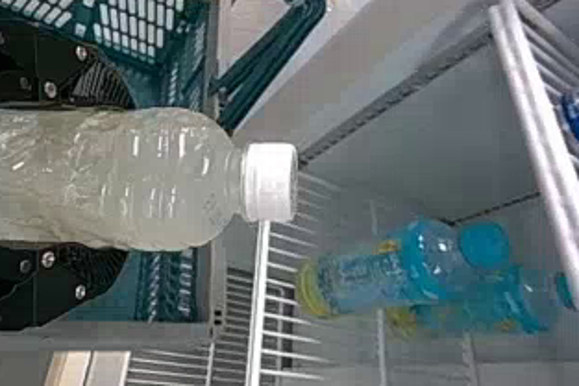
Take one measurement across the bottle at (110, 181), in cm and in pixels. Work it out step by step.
Physical size ≈ 5.1 cm
Edges: (110, 111), (110, 246)
Size in pixels = 246 - 111 = 135 px
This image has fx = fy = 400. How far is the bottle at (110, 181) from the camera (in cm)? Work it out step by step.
Depth = focal length * physical size / size in pixels = 400 * 5.1 / 135 = 15.1 cm
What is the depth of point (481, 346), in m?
0.527
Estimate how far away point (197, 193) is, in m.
0.144
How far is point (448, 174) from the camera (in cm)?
47.9
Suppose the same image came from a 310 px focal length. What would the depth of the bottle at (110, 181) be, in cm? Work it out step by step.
Depth = focal length * physical size / size in pixels = 310 * 5.1 / 135 = 11.7 cm
